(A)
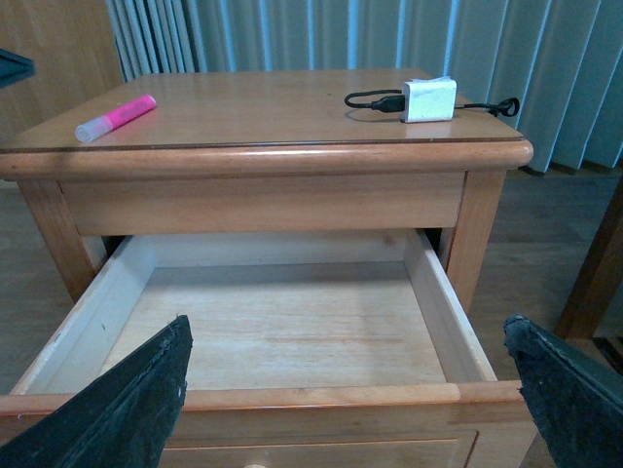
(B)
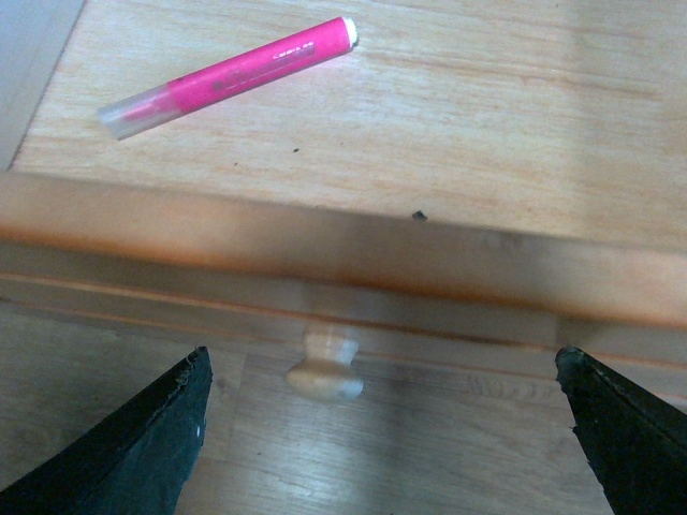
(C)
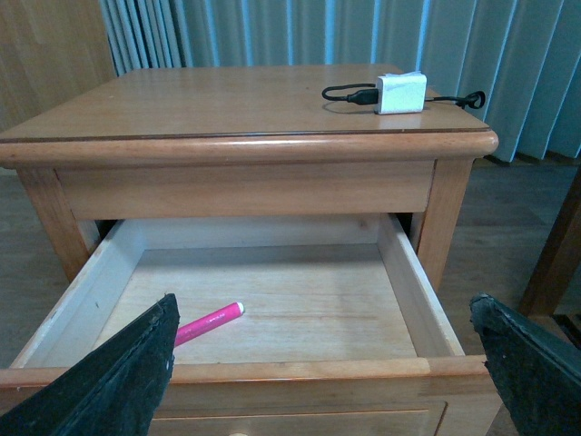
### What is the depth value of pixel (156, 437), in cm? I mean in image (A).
approx. 8.3 cm

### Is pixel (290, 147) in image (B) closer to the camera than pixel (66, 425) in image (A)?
no

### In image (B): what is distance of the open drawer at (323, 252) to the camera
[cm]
approx. 7.5 cm

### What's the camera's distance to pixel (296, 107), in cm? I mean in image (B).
approx. 20.7 cm

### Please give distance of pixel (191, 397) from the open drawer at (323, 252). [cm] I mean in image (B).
approx. 4.4 cm

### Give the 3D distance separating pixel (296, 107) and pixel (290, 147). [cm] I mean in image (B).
approx. 2.2 cm

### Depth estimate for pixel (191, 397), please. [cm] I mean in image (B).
approx. 9.0 cm

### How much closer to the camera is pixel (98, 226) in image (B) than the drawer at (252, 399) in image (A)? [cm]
15.2 cm

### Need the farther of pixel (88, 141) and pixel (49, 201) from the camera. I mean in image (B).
pixel (88, 141)

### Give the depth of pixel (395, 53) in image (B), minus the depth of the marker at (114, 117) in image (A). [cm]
-15.7 cm

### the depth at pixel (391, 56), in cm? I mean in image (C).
approx. 134.7 cm

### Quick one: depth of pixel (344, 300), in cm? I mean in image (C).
approx. 42.6 cm

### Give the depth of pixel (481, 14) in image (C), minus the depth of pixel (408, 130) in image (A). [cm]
101.4 cm

